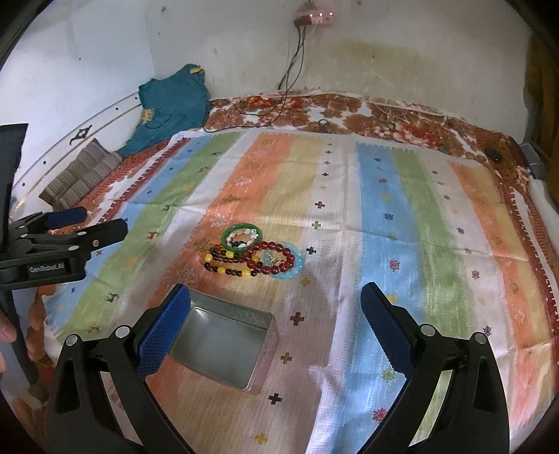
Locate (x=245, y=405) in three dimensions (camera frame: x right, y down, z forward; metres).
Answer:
(-0.040, 0.212, 0.191)

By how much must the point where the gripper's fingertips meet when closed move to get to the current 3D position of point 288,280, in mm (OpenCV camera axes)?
(14, 41, 190)

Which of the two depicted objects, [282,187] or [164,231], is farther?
[282,187]

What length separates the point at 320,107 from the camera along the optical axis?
0.785m

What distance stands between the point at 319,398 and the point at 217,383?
0.420 ft

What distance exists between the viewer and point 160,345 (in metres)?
0.074

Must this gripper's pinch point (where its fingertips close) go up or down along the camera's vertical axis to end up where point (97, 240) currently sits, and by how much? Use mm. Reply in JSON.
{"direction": "up", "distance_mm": 29}

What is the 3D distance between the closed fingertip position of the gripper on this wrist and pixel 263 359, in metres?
0.123

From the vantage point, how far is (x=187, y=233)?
0.402 metres

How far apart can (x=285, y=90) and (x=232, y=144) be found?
19.17 inches

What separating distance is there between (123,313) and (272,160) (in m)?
0.501

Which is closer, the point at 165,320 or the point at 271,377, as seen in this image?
the point at 165,320

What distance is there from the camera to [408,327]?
70mm

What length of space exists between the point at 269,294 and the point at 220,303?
85mm

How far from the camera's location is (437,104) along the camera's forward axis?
647 mm

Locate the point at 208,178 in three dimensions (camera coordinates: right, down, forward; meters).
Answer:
(-0.183, -0.130, 0.525)

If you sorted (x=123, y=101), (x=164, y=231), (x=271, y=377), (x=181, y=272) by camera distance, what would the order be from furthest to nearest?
(x=123, y=101), (x=164, y=231), (x=181, y=272), (x=271, y=377)

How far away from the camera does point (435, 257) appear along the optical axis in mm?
312

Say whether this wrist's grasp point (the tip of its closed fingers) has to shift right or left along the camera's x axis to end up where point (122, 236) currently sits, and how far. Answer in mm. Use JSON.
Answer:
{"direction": "left", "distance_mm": 129}

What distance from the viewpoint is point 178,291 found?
9.9 cm

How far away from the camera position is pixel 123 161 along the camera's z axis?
2.327ft

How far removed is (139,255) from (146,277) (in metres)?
0.067

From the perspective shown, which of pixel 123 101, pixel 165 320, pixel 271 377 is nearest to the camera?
pixel 165 320

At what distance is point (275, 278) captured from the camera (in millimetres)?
324

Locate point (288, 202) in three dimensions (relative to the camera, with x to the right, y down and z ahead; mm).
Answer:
(20, -53, 436)

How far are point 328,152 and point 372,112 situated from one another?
37.0 cm
